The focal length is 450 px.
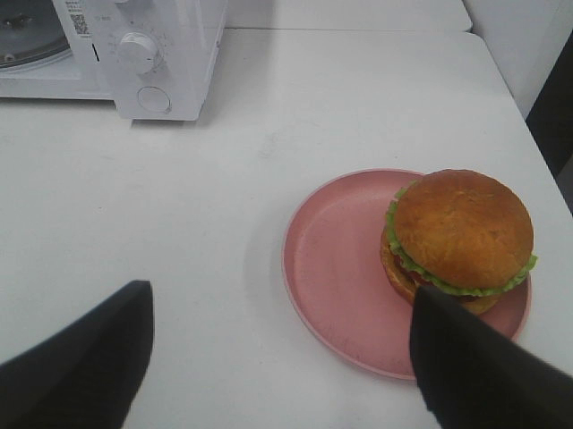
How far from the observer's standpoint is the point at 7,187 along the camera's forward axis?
477mm

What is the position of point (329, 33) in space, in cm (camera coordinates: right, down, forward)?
(6.2, -24.7, 67.2)

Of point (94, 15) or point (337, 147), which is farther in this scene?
point (337, 147)

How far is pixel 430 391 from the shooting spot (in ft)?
0.36

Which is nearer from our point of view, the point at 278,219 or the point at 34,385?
the point at 34,385

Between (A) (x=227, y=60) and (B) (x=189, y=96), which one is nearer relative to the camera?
(B) (x=189, y=96)

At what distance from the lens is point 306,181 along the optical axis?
476 mm

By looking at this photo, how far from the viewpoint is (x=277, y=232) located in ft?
1.42

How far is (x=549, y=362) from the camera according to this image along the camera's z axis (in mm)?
351

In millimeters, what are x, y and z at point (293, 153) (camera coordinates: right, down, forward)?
(7, -51, 506)

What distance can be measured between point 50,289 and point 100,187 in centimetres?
12.1

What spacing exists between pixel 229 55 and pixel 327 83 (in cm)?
15.0

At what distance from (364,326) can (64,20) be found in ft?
1.31

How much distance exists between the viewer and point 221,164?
0.50m

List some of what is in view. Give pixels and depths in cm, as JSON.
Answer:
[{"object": "pink plate", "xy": [336, 259], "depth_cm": 40.7}, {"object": "burger", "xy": [458, 236], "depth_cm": 31.3}]

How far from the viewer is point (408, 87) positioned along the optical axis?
1.924 ft

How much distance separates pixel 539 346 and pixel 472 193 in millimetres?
143

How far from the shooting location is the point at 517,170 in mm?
487
